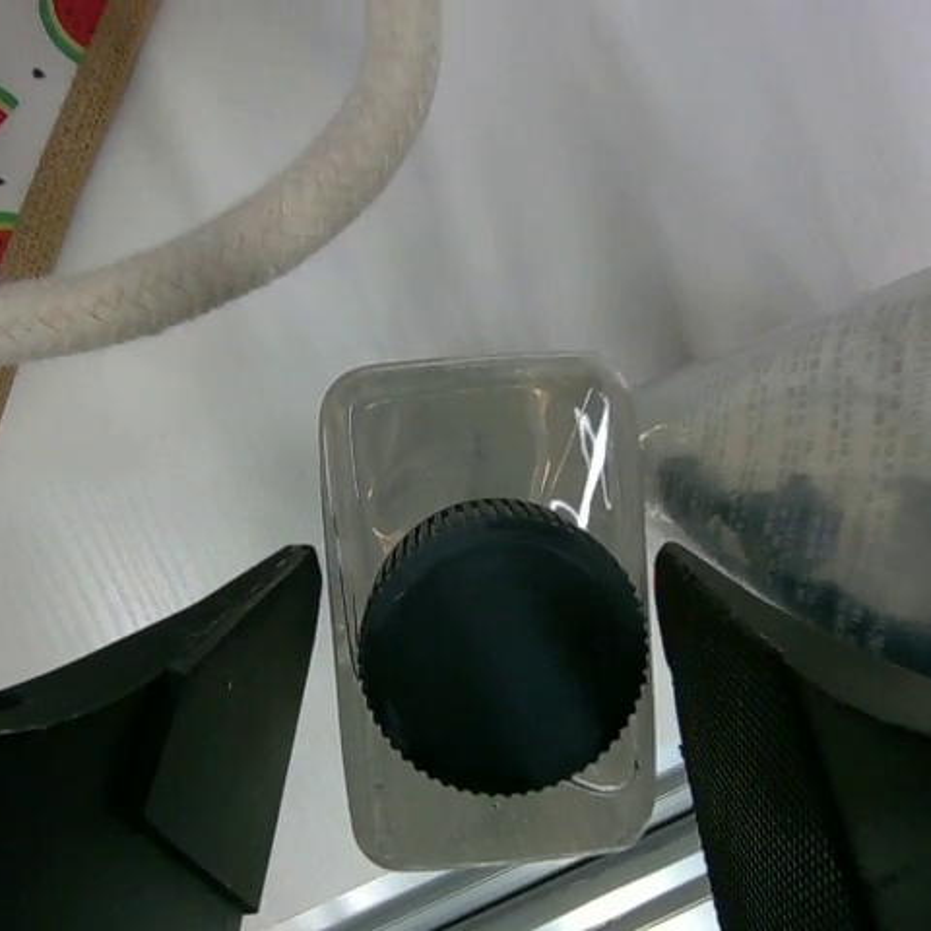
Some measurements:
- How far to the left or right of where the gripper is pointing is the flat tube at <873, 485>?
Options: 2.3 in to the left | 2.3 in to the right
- 2.3 in to the right
